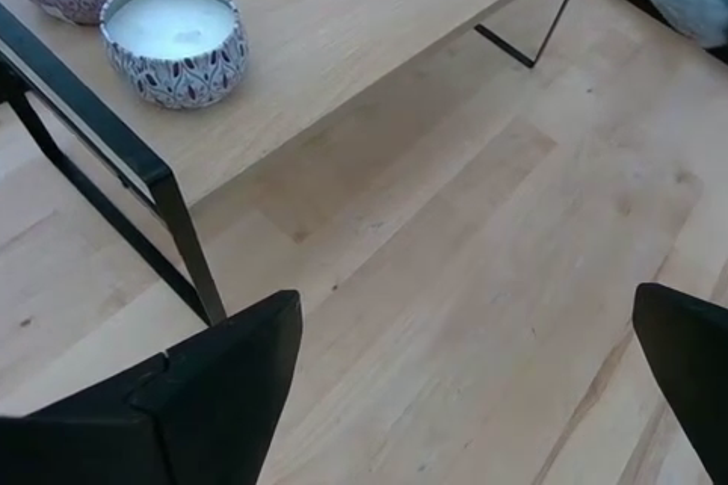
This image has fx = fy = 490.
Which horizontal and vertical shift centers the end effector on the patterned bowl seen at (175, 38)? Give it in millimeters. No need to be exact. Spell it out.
Left: one hundred twenty-five millimetres, up: fifty-seven millimetres.
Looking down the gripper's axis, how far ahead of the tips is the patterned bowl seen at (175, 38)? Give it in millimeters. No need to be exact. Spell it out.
One hundred forty-six millimetres.
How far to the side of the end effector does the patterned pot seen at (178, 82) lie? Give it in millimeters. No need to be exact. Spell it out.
Left: one hundred twenty millimetres.
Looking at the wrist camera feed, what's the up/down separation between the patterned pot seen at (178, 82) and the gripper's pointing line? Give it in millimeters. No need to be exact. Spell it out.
Up: thirty-eight millimetres.
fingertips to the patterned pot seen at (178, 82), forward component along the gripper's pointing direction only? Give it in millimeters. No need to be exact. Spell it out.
One hundred thirty-one millimetres.
